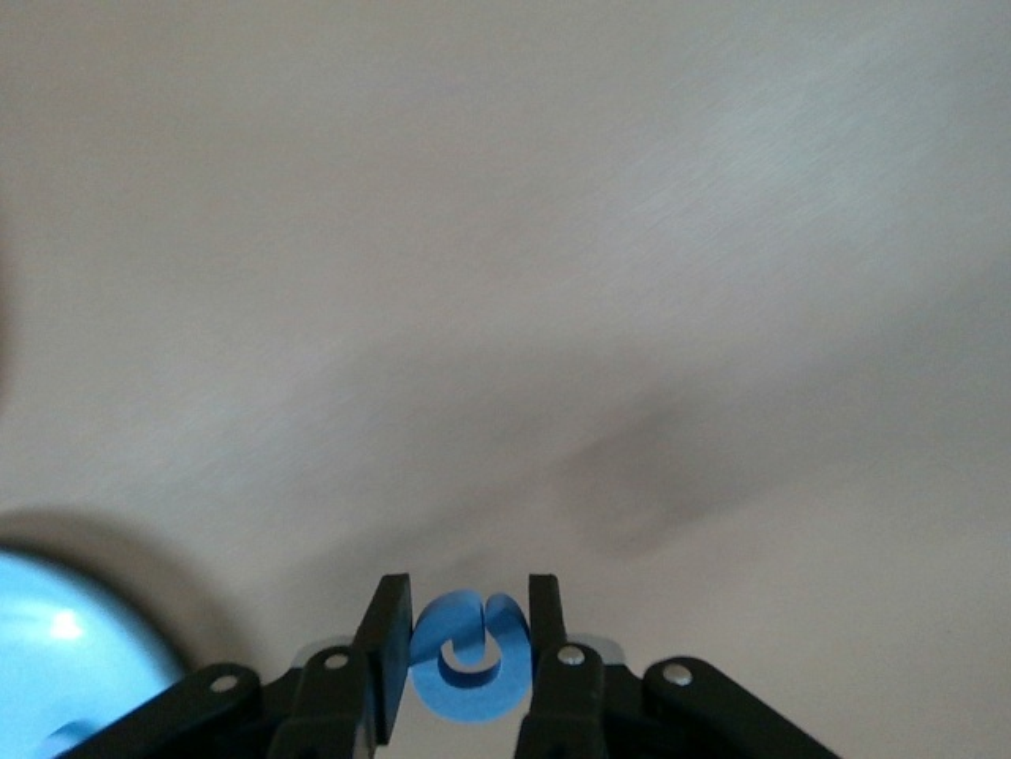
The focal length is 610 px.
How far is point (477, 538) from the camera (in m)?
0.222
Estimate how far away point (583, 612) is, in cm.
22.0
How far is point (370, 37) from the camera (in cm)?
20.5
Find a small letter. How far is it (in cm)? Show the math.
Pixel: (465, 655)
Endpoints: (469, 590), (469, 723)
Span in pixels = 723 − 590 = 133 px
Actual span ≈ 3.0 cm
Depth = focal length × actual span ÷ span in pixels = 610 × 3.0 ÷ 133 = 13.8 cm
